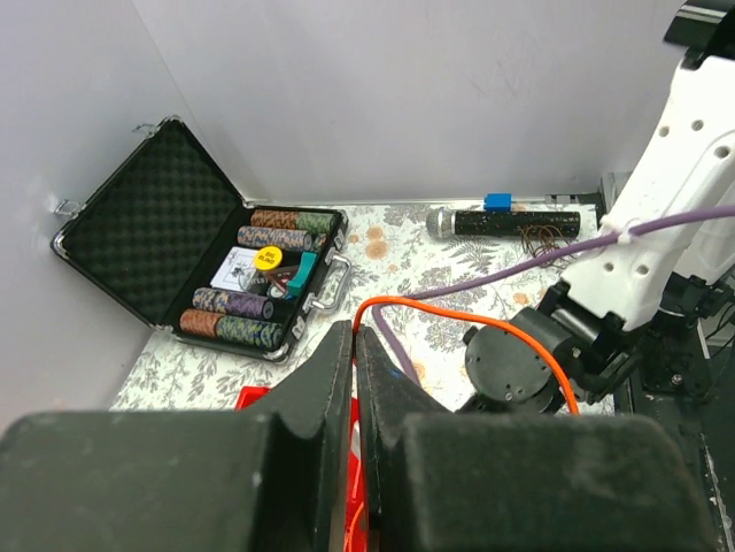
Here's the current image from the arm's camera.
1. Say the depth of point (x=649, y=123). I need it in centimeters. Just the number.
65.6
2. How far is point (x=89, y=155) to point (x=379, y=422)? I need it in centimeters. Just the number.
73.9
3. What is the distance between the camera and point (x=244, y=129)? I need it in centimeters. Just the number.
85.6
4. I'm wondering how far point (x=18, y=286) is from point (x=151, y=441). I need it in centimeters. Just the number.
67.8
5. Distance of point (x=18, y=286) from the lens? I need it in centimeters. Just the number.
56.7
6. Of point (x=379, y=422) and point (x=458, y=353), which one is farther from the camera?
point (x=458, y=353)
